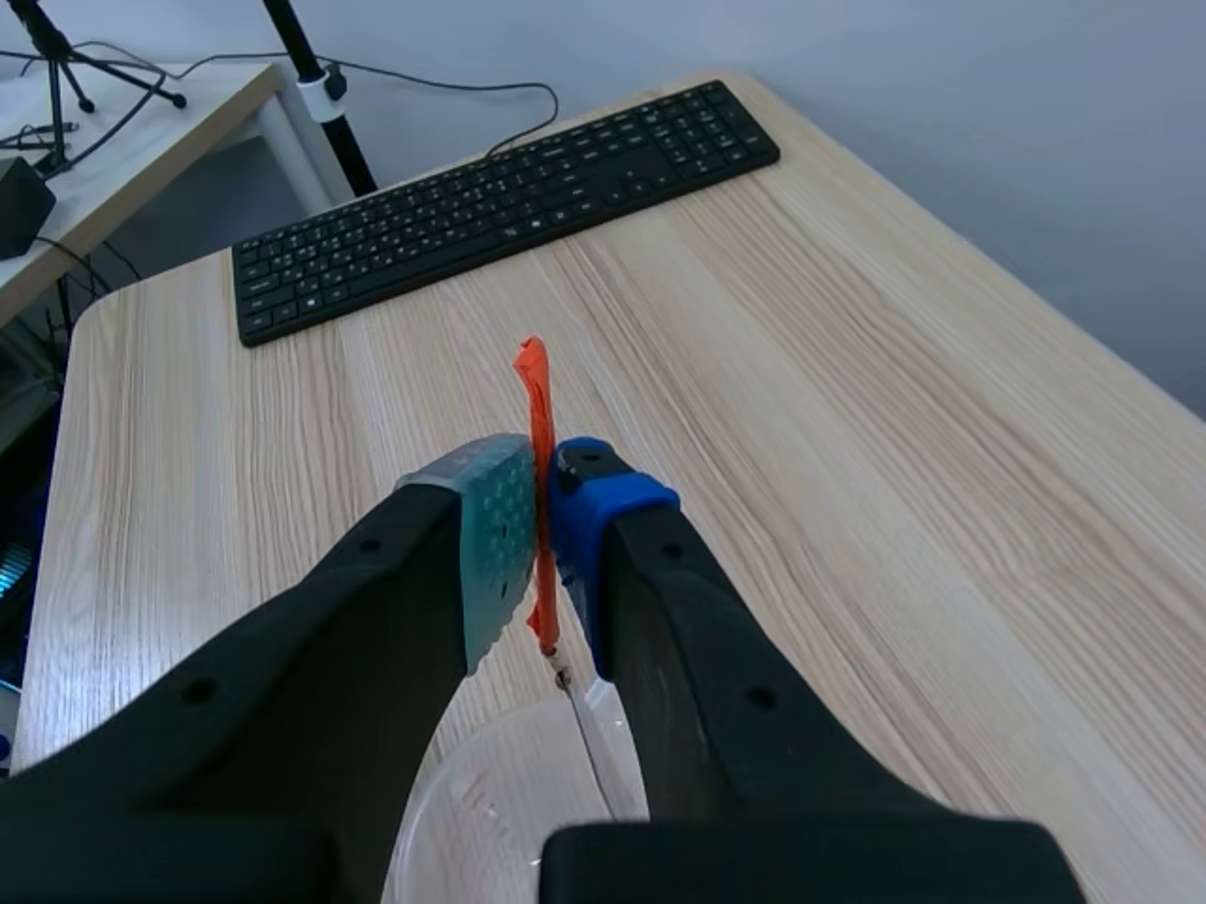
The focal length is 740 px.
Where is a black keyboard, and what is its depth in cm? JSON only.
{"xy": [500, 179], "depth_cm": 58.1}
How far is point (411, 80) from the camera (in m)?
0.80
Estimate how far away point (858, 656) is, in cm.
32.1
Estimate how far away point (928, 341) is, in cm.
42.6
